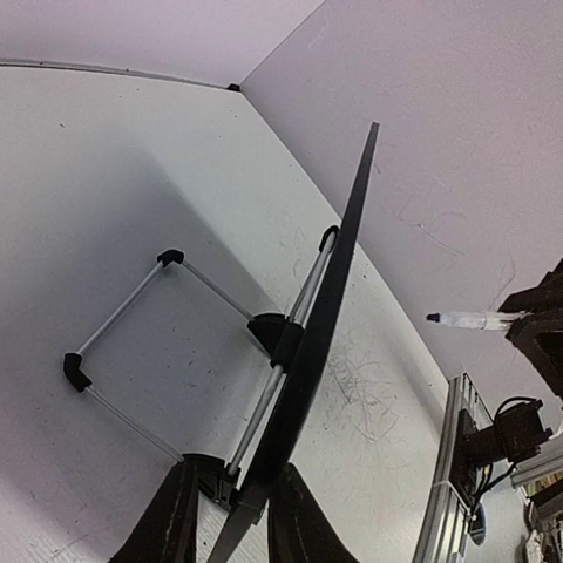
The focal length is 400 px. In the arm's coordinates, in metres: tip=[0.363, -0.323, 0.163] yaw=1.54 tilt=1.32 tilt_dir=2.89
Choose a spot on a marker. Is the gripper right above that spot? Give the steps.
Marker: pixel (488, 319)
Where the gripper would land: (53, 521)
Gap right in the image ≈ 0.124 m
Gap up in the image ≈ 0.081 m
Image right, in the arm's axes = (cos(yaw), sin(yaw)) = (cos(1.54), sin(1.54)) = (0.031, 1.000)
Image up, in the arm's axes = (-sin(yaw), cos(yaw)) = (-1.000, 0.031)
Move = gap right * image right + gap up * image up = 0.124 * (0.031, 1.000) + 0.081 * (-1.000, 0.031) = (-0.077, 0.127) m
Target = tip + move = (0.363, -0.323) + (-0.077, 0.127) = (0.286, -0.196) m
Length of the move = sqrt((-0.077)^2 + 0.127^2) = 0.149 m
Lined up (within 0.02 m)? 0.149 >= 0.02, so no
